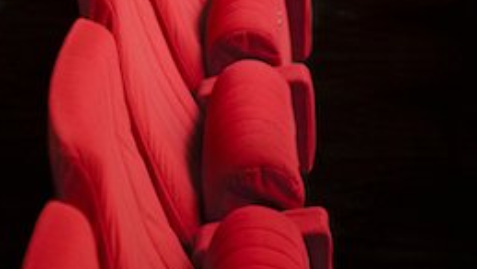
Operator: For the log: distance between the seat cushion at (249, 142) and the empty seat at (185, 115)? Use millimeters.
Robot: 339mm.
